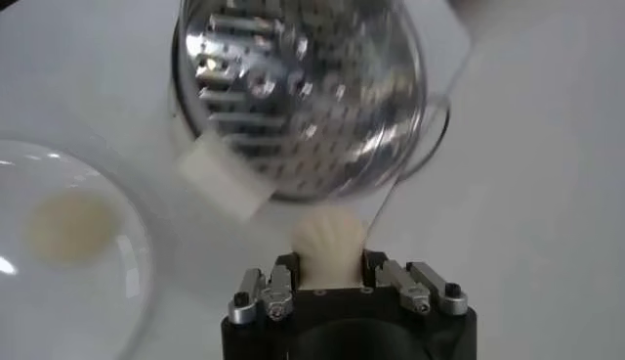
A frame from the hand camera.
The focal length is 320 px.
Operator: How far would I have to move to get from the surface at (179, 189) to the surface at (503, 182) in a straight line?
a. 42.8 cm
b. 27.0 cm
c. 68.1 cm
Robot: c
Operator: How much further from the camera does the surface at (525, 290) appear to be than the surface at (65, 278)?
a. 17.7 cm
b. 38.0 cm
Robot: b
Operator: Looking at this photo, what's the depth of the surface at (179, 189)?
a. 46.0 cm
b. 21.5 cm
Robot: a
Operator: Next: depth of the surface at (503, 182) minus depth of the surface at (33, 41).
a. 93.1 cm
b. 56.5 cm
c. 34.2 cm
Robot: c
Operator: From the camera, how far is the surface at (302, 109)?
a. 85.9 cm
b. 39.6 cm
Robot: b
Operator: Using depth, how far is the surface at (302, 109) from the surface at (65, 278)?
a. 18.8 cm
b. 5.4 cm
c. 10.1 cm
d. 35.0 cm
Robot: d
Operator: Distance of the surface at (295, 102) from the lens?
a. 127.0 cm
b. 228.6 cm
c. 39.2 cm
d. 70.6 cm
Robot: c
